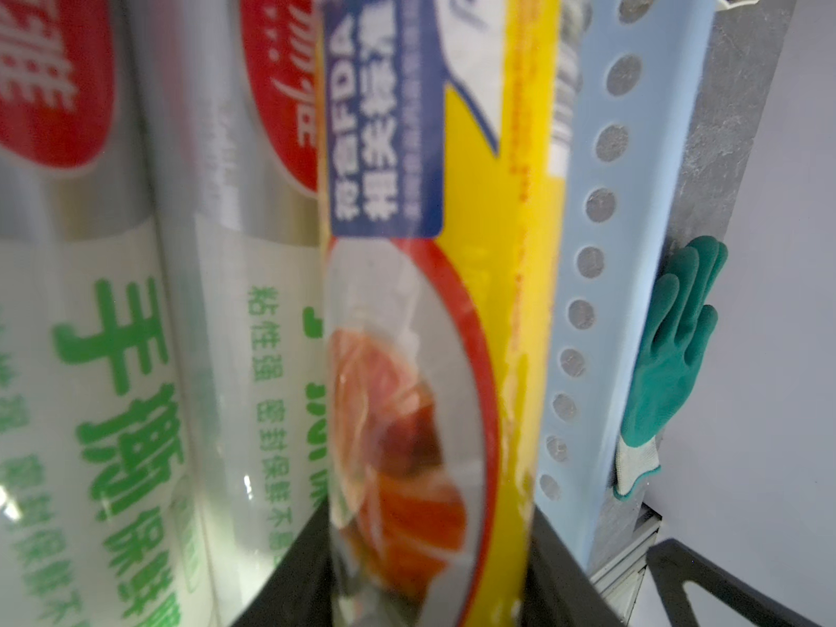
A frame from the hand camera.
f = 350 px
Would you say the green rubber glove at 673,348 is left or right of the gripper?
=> Going by the photo, right.
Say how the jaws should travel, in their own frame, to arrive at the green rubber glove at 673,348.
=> Shift 20.5 cm right, 6.5 cm down and 17.5 cm forward.
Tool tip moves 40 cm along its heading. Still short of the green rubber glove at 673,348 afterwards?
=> No
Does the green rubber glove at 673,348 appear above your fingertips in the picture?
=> Yes.
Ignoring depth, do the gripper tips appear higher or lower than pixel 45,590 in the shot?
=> In the shot, the gripper tips appear higher than pixel 45,590.
